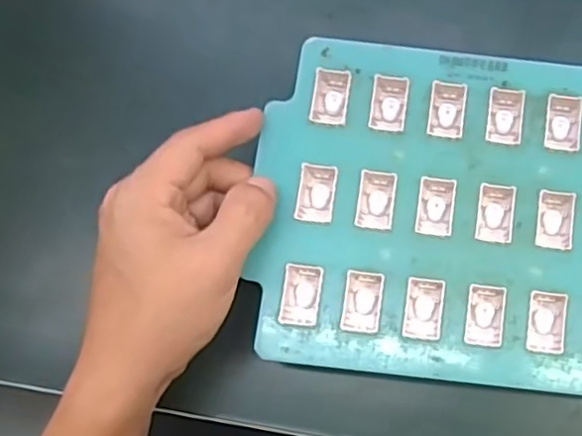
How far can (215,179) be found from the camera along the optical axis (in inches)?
13.74

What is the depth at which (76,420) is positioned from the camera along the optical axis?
0.30 meters

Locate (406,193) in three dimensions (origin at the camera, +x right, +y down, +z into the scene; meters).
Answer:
(0.062, -0.013, 0.328)

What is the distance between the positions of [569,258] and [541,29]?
15.8cm

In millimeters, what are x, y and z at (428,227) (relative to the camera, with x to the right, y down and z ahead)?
(75, 5, 331)

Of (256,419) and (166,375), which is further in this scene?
(256,419)

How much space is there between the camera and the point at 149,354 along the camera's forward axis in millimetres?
301

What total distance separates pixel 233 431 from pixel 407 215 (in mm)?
256

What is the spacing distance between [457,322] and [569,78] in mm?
150

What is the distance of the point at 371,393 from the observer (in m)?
0.34

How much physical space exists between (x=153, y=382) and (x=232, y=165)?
0.12m

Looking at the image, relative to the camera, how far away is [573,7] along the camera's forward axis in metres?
0.38

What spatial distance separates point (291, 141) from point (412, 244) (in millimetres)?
86

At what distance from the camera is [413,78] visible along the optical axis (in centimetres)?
34.4

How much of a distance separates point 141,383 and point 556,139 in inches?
9.80

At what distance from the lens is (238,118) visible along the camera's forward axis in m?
0.35

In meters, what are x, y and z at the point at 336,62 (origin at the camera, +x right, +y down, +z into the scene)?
(0.028, -0.084, 0.359)

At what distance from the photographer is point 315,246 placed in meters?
0.33

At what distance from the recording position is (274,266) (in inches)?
13.00
